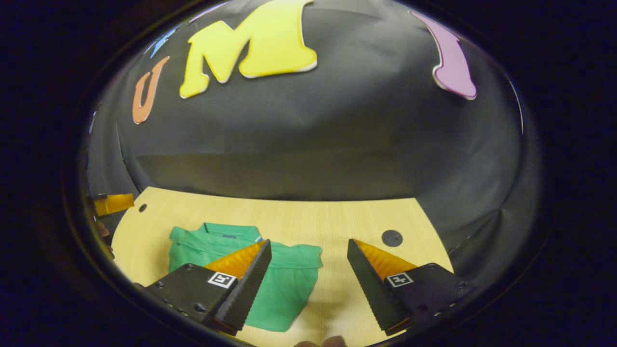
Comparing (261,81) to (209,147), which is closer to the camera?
(261,81)

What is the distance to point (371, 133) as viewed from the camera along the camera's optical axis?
34.1 cm

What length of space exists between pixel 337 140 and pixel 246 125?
23.2 centimetres

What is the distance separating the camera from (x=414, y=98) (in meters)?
0.258

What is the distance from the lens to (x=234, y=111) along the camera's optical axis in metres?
0.316

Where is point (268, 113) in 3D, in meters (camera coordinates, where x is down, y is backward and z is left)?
(-0.169, -0.322, 0.094)

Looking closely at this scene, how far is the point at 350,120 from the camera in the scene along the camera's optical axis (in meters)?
0.324

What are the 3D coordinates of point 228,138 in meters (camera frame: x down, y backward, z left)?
(-0.122, -0.370, 0.220)

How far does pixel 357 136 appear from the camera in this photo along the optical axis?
350mm

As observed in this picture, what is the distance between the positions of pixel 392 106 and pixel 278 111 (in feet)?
0.870

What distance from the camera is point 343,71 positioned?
0.243 metres

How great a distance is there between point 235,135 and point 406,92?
445 mm

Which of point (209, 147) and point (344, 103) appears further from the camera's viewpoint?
point (209, 147)

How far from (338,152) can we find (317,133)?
0.076 metres

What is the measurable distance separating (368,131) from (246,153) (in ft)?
1.066

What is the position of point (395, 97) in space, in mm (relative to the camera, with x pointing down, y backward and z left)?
(-207, -269, -197)

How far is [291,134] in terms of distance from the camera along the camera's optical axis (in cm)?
35.7

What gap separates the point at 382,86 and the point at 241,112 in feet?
1.095

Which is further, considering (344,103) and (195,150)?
(195,150)

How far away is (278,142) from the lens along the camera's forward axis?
14.79 inches

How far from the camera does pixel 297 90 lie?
0.283 m
